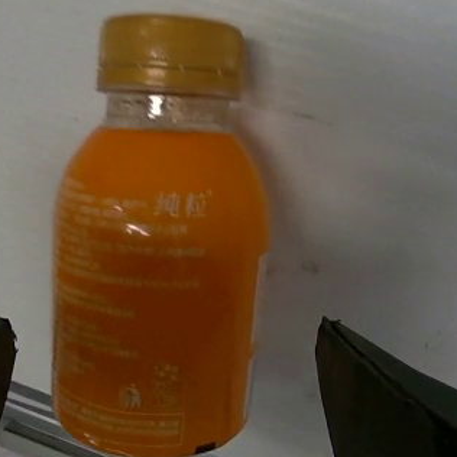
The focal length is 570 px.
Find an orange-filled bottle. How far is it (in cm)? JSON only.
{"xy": [161, 235], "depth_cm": 14.1}
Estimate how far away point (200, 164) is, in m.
0.14
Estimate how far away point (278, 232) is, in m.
0.19
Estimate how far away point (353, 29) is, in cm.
15.9
